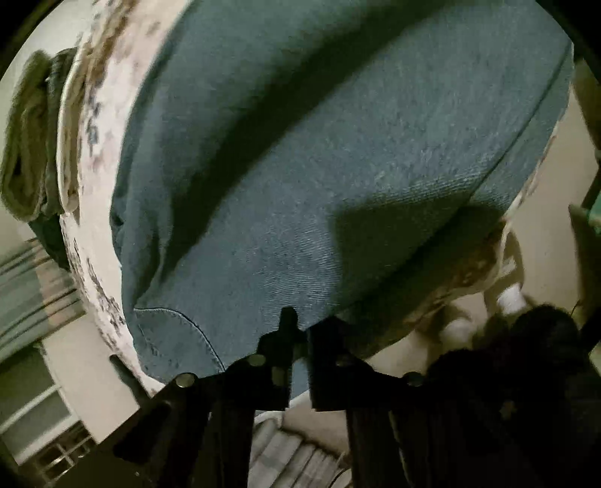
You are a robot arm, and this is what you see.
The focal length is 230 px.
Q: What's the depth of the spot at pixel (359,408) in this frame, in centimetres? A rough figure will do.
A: 6cm
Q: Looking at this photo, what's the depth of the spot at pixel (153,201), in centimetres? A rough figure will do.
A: 15cm
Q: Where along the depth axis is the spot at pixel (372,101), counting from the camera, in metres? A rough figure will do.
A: 0.08m
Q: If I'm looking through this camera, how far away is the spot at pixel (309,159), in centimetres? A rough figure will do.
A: 10cm
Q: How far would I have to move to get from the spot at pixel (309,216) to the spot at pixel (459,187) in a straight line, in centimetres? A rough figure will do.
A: 7cm
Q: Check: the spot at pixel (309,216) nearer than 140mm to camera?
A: Yes
